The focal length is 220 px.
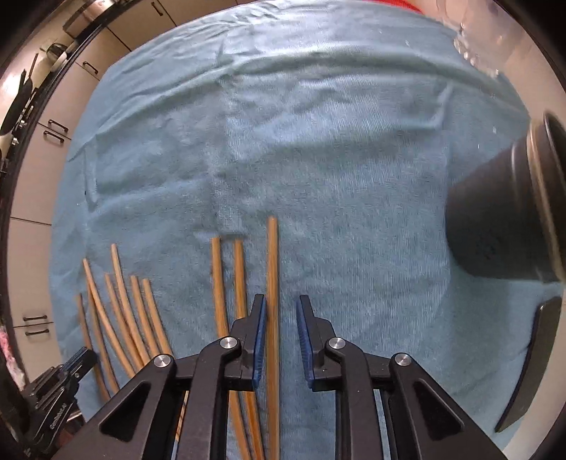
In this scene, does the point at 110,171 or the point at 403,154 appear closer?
the point at 403,154

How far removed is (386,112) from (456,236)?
0.335 feet

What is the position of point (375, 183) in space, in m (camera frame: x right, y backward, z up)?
(0.062, -0.125, 0.039)

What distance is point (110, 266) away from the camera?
0.15 m

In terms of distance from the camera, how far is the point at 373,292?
121mm

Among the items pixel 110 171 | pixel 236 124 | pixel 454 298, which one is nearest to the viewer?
pixel 454 298

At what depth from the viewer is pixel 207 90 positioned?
15.4 cm

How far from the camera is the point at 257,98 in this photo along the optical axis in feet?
0.47

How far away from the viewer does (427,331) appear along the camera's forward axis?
0.365ft

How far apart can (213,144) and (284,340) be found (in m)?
0.15

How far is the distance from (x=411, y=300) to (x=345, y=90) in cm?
16.0

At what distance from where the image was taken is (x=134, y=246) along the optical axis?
5.92 inches

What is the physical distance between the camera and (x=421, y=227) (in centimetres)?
11.9

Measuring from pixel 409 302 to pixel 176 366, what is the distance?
0.13 m

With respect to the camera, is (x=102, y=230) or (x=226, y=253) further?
(x=102, y=230)

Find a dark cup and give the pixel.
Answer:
(502, 219)

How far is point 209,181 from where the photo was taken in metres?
0.14

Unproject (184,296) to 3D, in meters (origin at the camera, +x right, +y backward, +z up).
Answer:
(-0.066, -0.139, -0.036)
